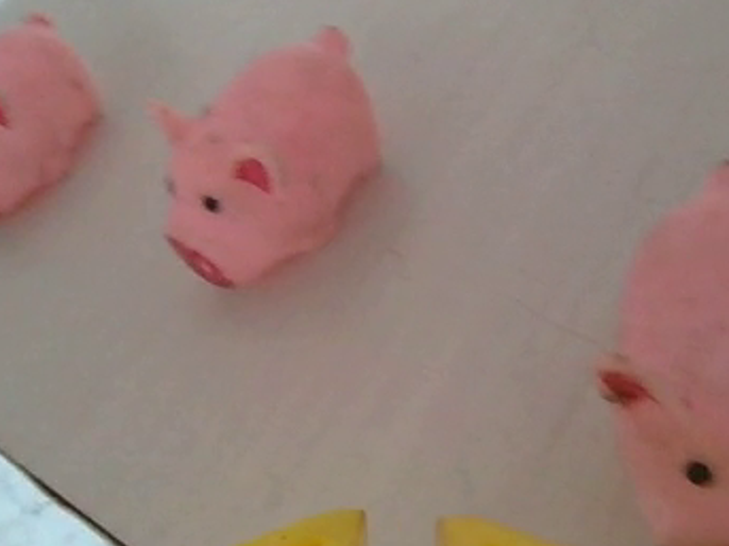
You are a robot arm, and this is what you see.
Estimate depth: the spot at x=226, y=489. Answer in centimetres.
13.2 centimetres

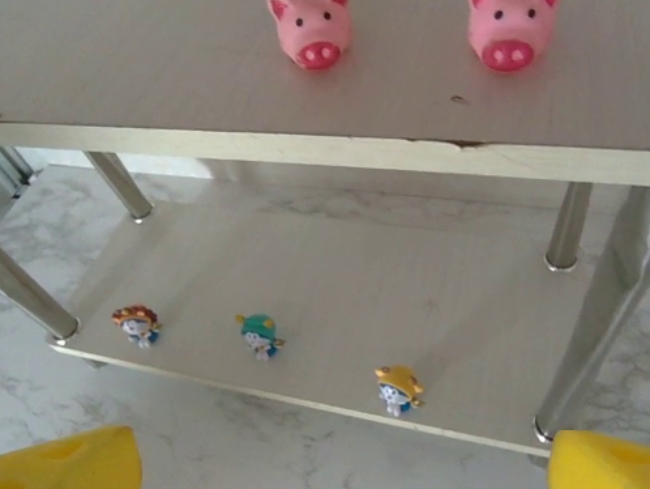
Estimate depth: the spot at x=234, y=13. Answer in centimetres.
26.7 centimetres

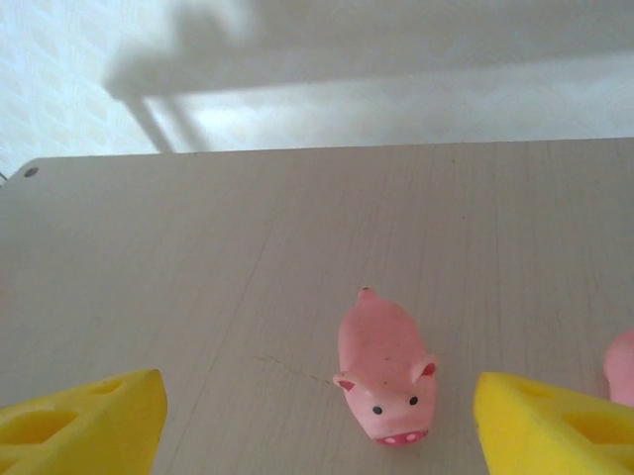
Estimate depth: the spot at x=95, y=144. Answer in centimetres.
46.3 centimetres

